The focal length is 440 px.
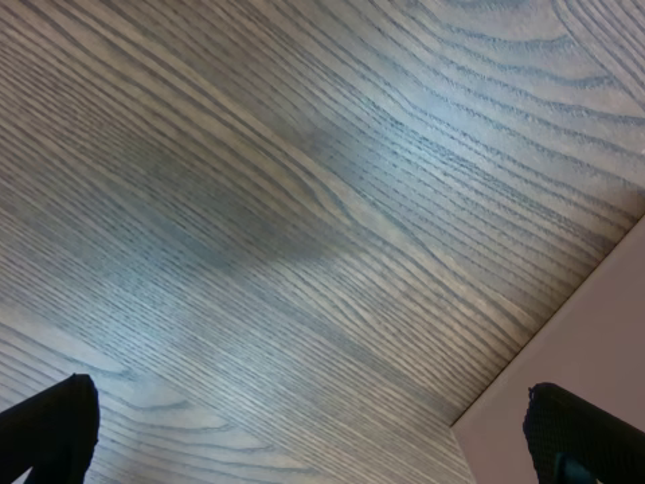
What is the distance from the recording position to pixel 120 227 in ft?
0.743

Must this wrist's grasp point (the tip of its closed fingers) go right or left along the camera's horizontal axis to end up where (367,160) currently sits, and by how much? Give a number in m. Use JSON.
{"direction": "right", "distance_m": 0.025}

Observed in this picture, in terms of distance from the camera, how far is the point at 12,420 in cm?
7.0

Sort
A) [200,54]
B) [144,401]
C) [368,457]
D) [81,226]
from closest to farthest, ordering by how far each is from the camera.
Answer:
[200,54] → [81,226] → [144,401] → [368,457]

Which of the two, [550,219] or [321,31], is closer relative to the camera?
[321,31]

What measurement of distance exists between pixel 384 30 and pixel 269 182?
91 millimetres

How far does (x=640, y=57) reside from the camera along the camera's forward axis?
8.54 inches

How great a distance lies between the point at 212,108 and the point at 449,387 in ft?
0.700

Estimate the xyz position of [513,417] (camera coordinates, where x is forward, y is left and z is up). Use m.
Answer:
(0.241, -0.106, -0.097)

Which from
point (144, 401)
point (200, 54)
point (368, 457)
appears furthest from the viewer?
point (368, 457)

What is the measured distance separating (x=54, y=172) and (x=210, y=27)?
106 millimetres

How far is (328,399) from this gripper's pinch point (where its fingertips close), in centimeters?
18.5

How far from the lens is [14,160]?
0.213 metres

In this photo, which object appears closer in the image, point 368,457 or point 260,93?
point 260,93

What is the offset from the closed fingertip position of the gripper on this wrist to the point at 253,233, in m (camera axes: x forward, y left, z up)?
(0.137, 0.035, 0.039)

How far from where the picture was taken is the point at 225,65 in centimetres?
20.6

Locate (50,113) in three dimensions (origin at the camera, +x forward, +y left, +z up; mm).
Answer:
(207, 131, 62)

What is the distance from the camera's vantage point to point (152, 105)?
209 millimetres

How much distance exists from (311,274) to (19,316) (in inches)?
6.47

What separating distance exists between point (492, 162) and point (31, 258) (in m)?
0.249

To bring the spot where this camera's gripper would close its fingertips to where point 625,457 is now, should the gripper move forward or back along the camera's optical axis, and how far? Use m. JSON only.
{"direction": "back", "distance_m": 0.028}

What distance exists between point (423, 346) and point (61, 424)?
0.213 meters

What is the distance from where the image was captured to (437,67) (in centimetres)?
21.2

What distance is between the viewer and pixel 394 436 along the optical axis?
0.281 m

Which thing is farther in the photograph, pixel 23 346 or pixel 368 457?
pixel 368 457

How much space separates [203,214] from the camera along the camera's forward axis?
0.227 m

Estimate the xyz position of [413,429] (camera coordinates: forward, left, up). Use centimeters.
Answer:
(28.0, -5.8, -12.1)
